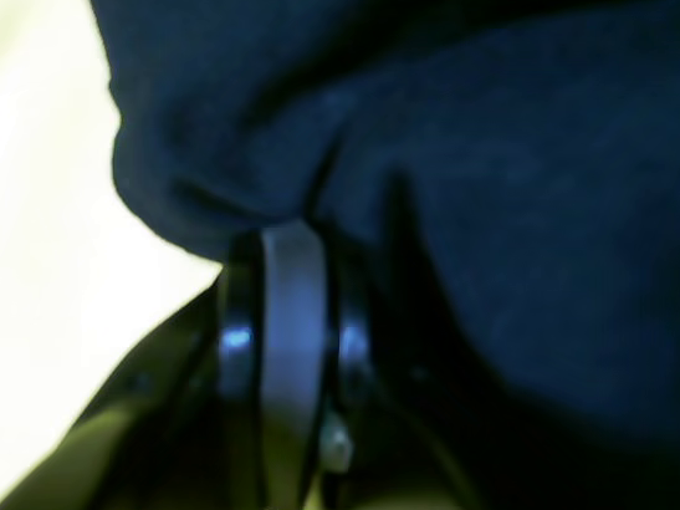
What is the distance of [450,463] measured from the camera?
7.2cm

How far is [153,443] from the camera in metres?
0.07

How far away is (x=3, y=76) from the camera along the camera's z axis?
4.52 inches

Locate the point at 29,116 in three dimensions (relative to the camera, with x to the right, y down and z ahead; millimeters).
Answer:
(-53, -23, 113)

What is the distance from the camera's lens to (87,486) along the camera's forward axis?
0.07 metres

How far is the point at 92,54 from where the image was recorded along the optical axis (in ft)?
0.38

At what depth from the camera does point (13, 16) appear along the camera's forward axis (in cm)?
11.7

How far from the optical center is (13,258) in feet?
0.34

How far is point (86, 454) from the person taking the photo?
0.231ft

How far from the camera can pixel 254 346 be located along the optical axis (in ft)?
0.30

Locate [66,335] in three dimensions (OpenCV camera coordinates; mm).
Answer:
(-43, 13, 103)
